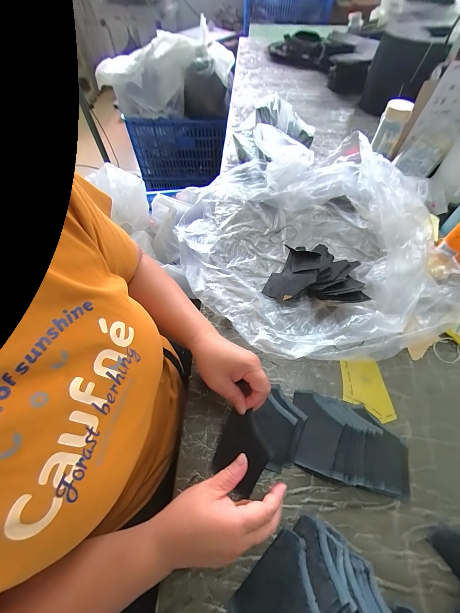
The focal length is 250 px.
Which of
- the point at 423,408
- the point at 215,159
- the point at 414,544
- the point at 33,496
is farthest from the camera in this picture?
the point at 215,159

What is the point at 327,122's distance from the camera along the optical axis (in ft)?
2.953

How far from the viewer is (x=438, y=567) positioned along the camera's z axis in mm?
289

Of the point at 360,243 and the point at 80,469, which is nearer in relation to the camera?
the point at 80,469

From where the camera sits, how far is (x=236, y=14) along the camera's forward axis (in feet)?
6.016

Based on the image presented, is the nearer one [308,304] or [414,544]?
[414,544]

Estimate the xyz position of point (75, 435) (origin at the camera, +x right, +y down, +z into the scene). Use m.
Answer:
(-0.130, 0.109, 0.213)

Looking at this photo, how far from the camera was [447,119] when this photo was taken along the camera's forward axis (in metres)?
0.630

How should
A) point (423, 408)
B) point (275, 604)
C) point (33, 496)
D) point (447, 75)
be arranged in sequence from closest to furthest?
1. point (33, 496)
2. point (275, 604)
3. point (423, 408)
4. point (447, 75)

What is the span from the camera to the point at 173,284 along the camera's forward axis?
410 mm

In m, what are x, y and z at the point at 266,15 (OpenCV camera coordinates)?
(0.245, -1.940, 1.764)

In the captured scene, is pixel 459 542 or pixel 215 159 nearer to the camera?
pixel 459 542

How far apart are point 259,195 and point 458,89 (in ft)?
1.690

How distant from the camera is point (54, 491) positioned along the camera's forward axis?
0.195 meters

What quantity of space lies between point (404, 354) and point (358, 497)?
24.6 centimetres

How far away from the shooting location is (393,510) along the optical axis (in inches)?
12.59

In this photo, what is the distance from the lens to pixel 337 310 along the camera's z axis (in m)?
0.486

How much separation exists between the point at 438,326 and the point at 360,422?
0.193m

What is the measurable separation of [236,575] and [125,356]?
289 mm

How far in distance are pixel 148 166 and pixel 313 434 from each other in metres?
1.542

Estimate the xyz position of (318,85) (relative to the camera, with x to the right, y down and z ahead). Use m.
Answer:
(0.348, -0.863, 1.023)

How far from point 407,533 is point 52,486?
40.6 centimetres

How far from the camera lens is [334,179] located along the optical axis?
0.505 meters
